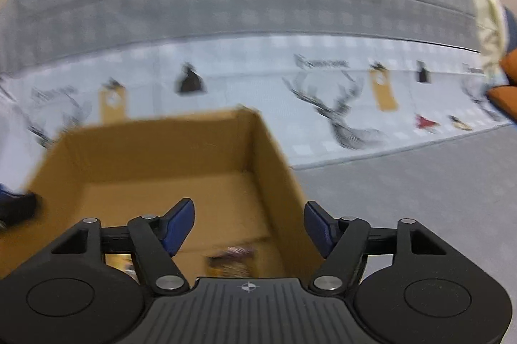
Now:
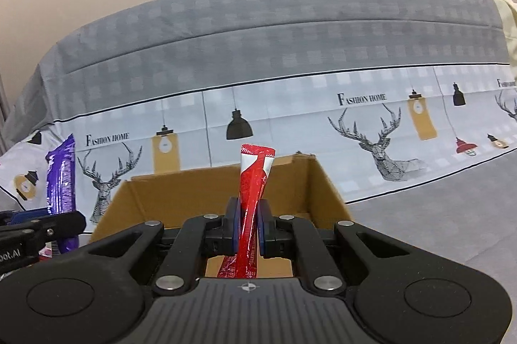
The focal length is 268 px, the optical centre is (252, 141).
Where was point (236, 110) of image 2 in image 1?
[187, 63]
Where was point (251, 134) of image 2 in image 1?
[202, 90]
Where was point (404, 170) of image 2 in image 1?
[362, 139]
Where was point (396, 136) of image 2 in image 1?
[356, 105]
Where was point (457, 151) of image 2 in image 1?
[418, 127]
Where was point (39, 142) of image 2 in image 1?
out of view
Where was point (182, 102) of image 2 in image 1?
[134, 55]
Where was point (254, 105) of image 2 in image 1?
[208, 61]
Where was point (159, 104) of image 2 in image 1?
[108, 55]
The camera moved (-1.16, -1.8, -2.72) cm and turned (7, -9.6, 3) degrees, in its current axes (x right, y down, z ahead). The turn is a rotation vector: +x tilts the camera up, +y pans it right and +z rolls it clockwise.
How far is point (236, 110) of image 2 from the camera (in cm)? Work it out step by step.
In image 1: (187, 63)
Lens distortion: small
Without the rotation = (187, 63) rotated by (-7, 9.6, -3) degrees = (231, 101)
Shift in y = 101 - 110 = -9 px, too small to triangulate
Estimated depth ~ 58.1 cm
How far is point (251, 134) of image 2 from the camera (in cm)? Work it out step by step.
In image 1: (202, 90)
Lens distortion: small
Without the rotation = (202, 90) rotated by (-7, 9.6, -3) degrees = (246, 125)
Shift in y = 125 - 134 = -9 px, too small to triangulate
Estimated depth ~ 57.1 cm
